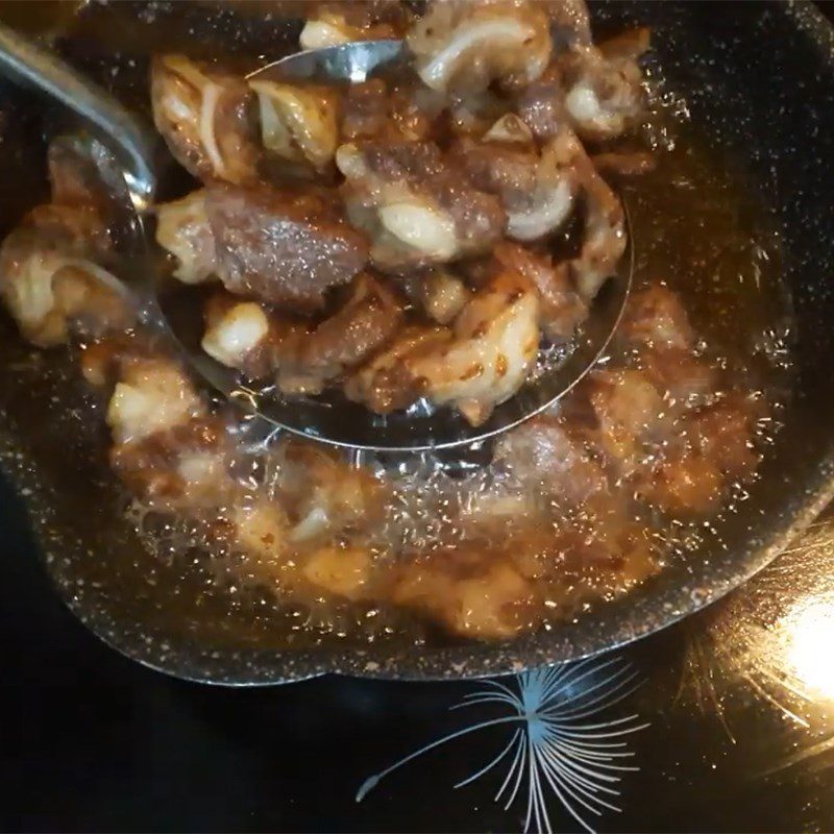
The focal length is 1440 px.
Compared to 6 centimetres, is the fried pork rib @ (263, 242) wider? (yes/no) No.
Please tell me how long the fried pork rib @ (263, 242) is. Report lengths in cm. 5.0 centimetres.
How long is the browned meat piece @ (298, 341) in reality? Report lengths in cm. 4.7 centimetres.
